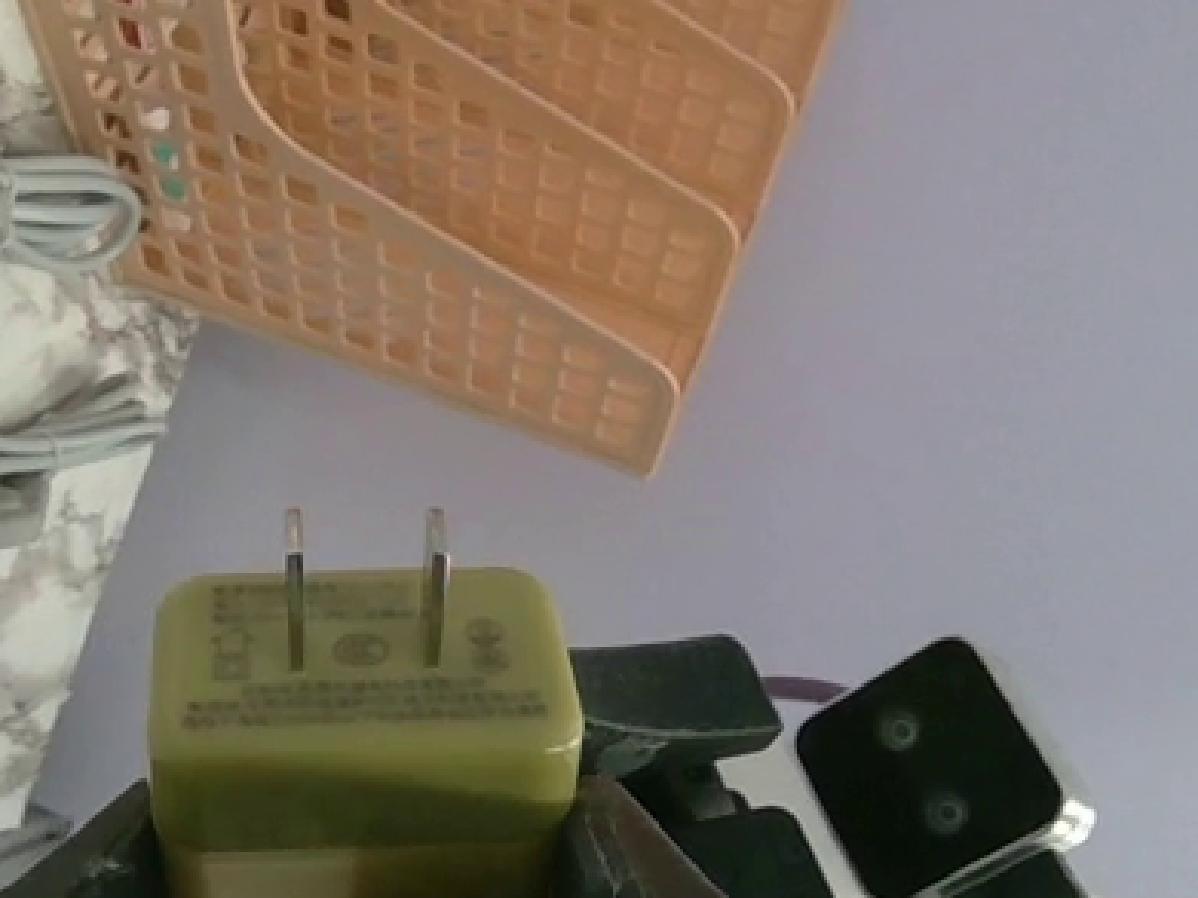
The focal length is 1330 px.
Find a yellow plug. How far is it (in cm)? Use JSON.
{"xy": [360, 691], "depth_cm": 12.3}
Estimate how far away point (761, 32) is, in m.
0.65
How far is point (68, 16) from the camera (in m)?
0.48
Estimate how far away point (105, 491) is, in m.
0.72
